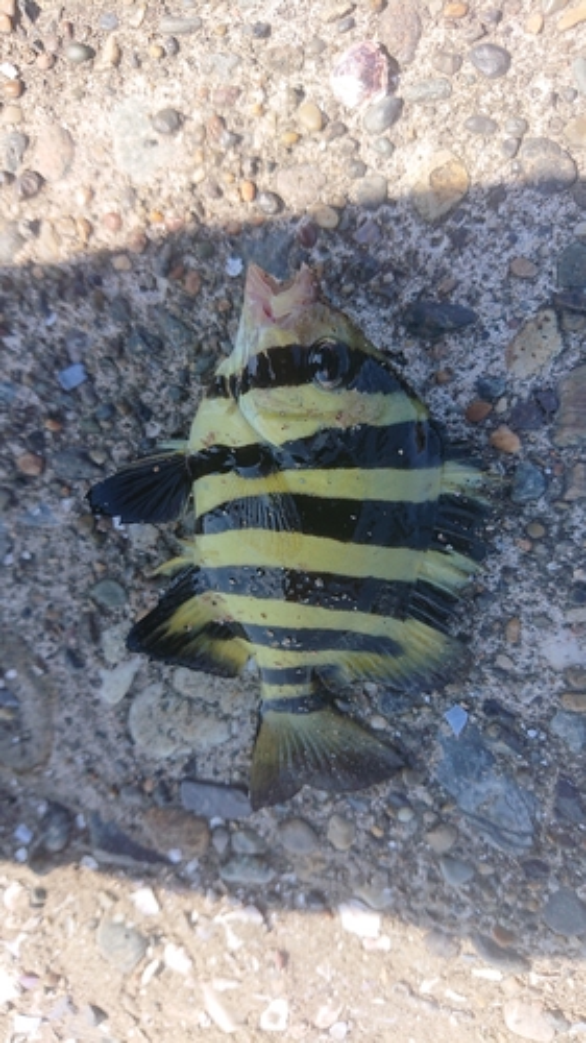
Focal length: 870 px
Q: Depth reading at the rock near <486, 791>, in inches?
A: 10.2 in
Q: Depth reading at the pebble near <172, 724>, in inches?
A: 10.6 in
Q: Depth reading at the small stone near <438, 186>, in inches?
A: 9.6 in
